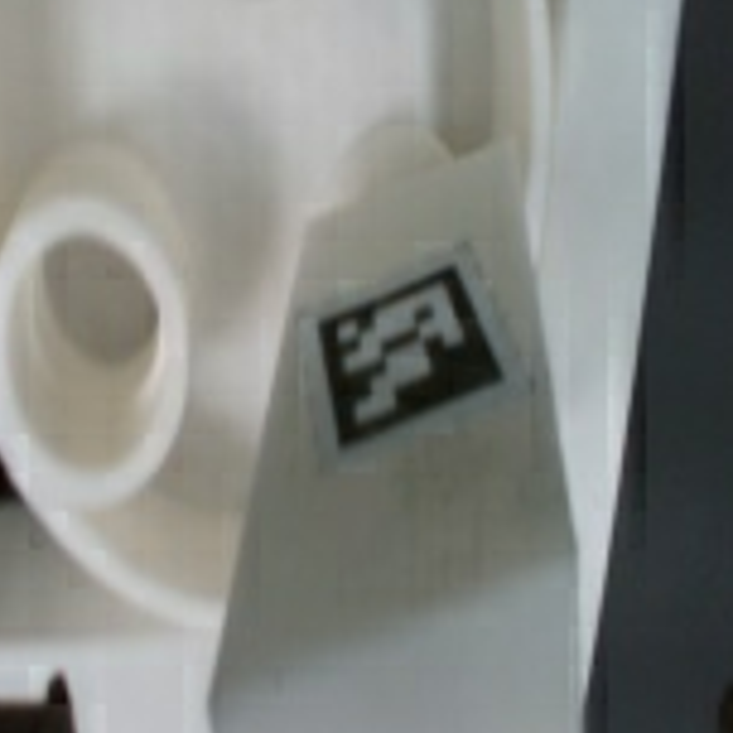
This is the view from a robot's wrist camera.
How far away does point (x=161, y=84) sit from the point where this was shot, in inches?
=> Approximately 5.4 in.
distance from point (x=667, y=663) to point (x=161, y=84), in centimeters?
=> Best guess: 15.3 cm.
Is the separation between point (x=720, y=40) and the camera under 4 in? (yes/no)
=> no
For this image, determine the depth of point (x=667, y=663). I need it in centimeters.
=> It's about 20.5 cm away.
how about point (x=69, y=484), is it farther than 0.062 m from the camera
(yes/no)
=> yes
